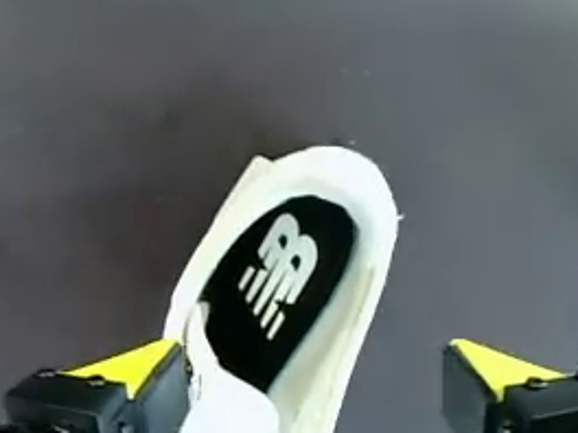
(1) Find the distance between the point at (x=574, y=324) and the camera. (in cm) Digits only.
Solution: 28.5
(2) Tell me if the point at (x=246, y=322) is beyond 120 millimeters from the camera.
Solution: yes
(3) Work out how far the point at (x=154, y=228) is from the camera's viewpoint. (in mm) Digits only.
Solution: 264
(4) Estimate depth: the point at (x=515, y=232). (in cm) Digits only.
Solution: 28.3
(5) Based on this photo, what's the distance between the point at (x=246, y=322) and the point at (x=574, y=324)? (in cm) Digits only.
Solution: 23.7
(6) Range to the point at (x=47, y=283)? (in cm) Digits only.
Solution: 25.7
